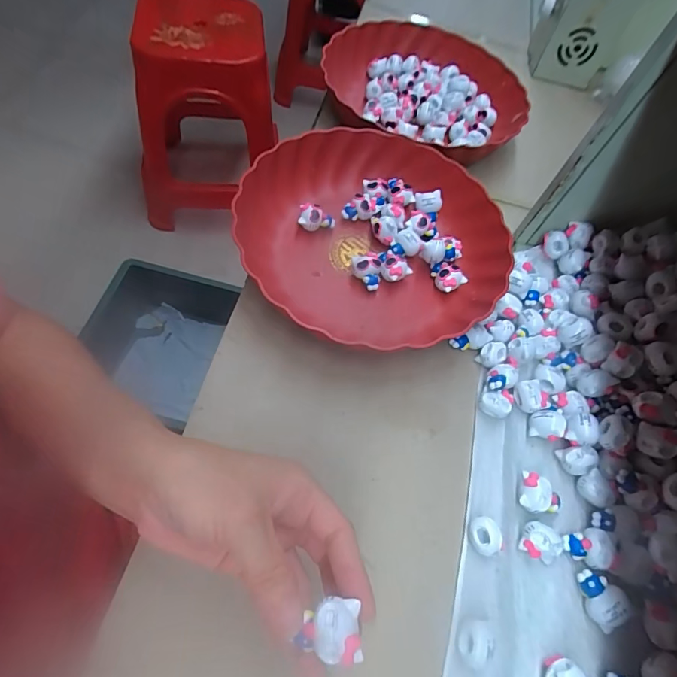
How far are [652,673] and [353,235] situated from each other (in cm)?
39.0

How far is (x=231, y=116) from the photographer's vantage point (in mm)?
1376

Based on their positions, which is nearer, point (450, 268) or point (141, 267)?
point (450, 268)

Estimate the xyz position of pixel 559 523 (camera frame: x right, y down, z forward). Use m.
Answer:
(0.157, 0.132, 0.306)

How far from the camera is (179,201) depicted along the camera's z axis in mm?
1220

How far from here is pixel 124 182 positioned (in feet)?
4.308

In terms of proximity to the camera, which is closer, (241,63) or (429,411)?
(429,411)

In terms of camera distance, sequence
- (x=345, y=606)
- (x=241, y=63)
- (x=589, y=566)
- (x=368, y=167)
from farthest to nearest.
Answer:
(x=241, y=63) → (x=368, y=167) → (x=589, y=566) → (x=345, y=606)

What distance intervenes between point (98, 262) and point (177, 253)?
44.5 centimetres

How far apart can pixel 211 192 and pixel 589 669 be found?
3.927ft

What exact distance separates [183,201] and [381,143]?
92.7cm

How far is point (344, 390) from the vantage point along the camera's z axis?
0.350m

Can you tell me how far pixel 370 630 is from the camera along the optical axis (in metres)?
0.273

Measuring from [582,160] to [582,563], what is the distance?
310mm

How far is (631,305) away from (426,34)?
449mm

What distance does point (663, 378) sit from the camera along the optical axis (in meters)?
0.322

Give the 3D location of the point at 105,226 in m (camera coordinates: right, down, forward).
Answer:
(-0.790, -0.379, 1.461)

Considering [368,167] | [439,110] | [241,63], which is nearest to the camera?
[368,167]

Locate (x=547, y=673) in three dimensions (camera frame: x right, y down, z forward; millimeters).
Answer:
(125, 200, 257)

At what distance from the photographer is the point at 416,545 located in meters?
0.302

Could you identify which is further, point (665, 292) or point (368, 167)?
point (368, 167)

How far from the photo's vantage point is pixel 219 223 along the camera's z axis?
4.017 feet

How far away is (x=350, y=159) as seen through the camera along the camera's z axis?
448mm
